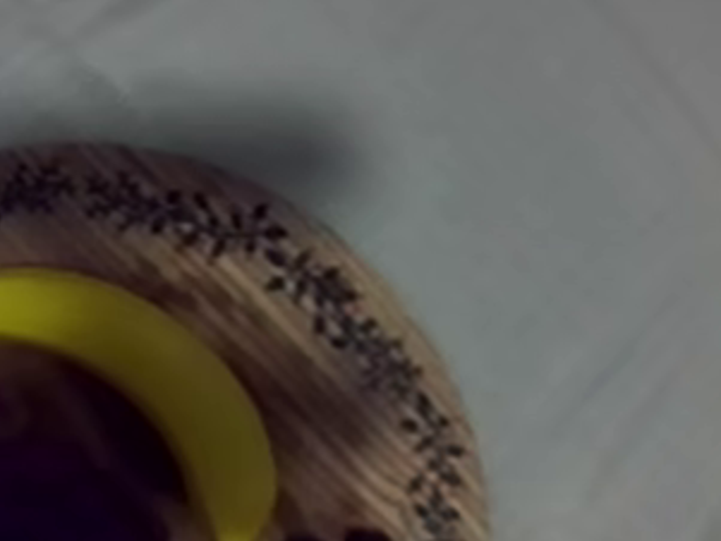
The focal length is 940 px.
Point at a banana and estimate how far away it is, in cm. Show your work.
Position in the image: (56, 312)
Opposite edges: (7, 270), (264, 525)
Span in the image = √((264 - 7)² + (525 - 270)²) = 362 px
Actual span ≈ 12.9 cm
Distance from the camera = focal length · actual span / span in the image = 940 · 12.9 / 362 = 33.5 cm
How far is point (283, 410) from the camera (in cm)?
34.1
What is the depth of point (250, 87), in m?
0.353
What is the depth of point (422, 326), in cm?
36.2
